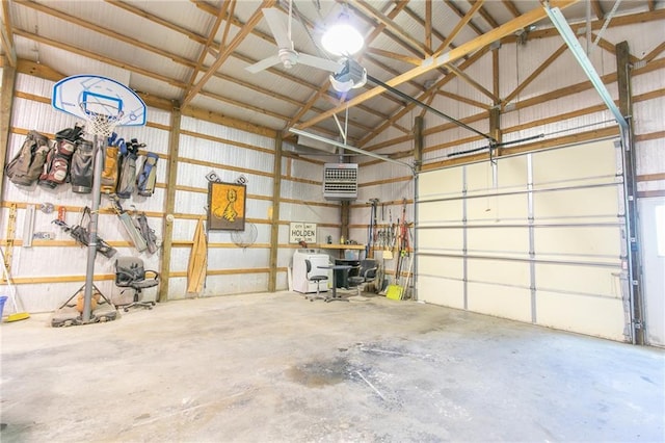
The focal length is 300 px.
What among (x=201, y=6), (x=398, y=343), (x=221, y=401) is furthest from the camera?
(x=201, y=6)

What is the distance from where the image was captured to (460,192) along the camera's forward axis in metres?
6.35

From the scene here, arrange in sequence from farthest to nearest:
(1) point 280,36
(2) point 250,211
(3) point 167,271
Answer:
(2) point 250,211, (3) point 167,271, (1) point 280,36

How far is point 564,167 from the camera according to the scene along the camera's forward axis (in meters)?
4.94

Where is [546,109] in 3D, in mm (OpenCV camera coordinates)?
(3816, -1996, 5273)

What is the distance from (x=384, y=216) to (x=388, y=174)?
118 centimetres

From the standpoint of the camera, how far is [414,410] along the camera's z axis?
7.48 feet

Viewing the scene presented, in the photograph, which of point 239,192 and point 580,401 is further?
point 239,192

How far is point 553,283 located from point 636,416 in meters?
3.06

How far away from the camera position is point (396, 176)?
25.8ft

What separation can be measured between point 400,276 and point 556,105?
182 inches

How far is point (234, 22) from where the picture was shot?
15.6 ft

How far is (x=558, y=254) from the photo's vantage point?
4.96 meters

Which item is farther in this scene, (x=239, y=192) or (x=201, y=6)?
(x=239, y=192)

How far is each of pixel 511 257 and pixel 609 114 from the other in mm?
2665

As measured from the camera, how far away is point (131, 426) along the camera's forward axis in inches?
77.9

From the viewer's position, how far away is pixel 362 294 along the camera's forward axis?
7.46 m

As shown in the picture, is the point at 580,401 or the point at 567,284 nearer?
the point at 580,401

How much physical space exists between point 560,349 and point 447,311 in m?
2.23

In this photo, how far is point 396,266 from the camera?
24.6ft

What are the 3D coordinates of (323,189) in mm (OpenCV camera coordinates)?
(-247, -885, 8242)

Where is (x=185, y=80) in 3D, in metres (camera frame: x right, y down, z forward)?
(-2.96, -2.83, 5.93)

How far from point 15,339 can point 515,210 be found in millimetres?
7686
